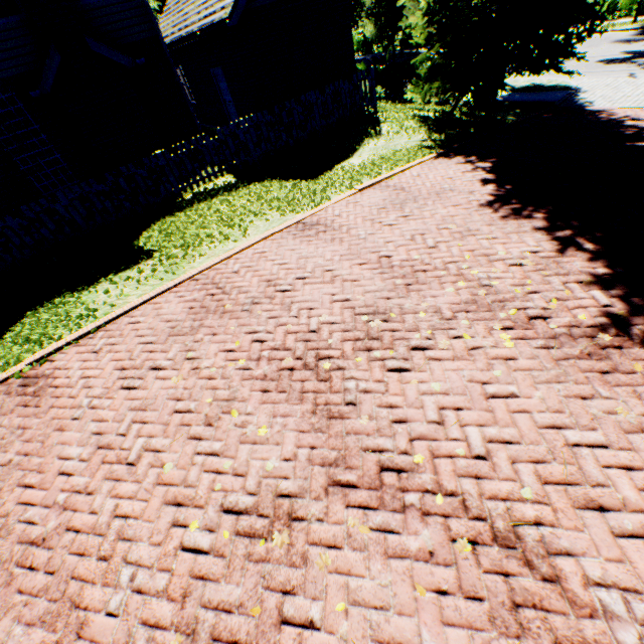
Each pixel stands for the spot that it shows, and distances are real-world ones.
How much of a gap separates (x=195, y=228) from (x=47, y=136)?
6.18 m

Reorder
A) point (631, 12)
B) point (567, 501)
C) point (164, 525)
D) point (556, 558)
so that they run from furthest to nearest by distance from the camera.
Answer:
1. point (631, 12)
2. point (164, 525)
3. point (567, 501)
4. point (556, 558)

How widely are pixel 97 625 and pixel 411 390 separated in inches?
134

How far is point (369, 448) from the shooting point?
3166 mm

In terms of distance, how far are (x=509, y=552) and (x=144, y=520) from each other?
320cm

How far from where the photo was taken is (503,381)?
342 centimetres

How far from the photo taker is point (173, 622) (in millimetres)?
2498

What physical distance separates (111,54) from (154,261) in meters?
6.86

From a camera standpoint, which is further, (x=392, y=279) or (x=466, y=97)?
(x=466, y=97)

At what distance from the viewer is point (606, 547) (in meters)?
2.31

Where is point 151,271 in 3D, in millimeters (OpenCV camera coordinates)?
(-3594, -1071, 6785)

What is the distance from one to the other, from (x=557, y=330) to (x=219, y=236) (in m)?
6.54

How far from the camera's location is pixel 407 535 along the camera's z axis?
259 cm

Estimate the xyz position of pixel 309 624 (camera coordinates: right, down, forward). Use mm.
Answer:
(-91, 2186, 2328)

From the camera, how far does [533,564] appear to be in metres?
2.32

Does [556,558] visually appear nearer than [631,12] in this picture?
Yes

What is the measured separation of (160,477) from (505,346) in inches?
161

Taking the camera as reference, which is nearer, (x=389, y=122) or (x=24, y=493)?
(x=24, y=493)

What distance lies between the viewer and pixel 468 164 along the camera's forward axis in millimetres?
8336

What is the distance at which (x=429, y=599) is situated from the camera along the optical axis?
7.52 feet

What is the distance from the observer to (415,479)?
288 cm

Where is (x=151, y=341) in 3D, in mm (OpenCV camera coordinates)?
(-2719, 313, 5133)

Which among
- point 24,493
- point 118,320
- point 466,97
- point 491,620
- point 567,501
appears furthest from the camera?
point 466,97
